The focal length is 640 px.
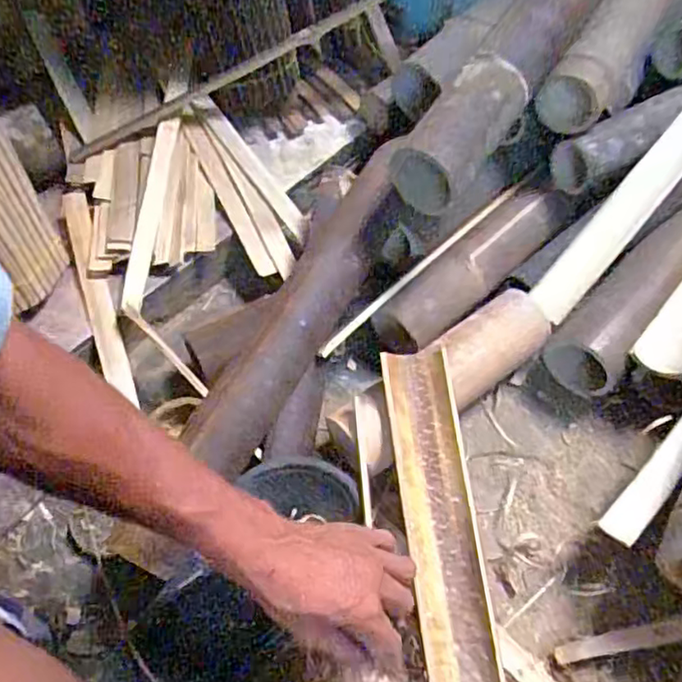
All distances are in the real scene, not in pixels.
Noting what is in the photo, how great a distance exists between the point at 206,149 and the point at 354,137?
17.4 cm

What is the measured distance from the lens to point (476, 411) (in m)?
0.654

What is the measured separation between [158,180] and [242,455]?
33.1 cm

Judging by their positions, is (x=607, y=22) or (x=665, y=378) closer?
(x=665, y=378)

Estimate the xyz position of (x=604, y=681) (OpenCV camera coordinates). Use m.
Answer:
(0.219, 0.284, 0.514)

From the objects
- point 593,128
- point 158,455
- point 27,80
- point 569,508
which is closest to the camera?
point 158,455

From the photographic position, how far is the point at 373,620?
42.9 cm

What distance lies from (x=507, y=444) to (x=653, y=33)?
47.7 cm

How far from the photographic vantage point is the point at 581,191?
691 millimetres

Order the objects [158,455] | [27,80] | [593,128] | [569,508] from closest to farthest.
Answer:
[158,455], [569,508], [593,128], [27,80]

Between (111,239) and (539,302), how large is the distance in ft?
1.442

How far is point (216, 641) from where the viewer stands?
50.9 centimetres

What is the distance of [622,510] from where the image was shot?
0.530m

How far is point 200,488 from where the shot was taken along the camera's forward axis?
41.6 centimetres

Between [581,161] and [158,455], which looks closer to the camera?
[158,455]

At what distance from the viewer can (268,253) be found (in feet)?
2.330

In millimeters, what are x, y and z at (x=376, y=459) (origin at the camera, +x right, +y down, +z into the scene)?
(32, 111, 590)

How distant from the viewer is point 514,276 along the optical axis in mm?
697

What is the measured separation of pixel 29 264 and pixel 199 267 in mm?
170

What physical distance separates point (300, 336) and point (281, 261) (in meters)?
0.142

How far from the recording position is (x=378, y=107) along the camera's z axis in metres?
0.748

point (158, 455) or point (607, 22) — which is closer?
point (158, 455)

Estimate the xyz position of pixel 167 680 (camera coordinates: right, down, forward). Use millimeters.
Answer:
(-145, 283, 510)
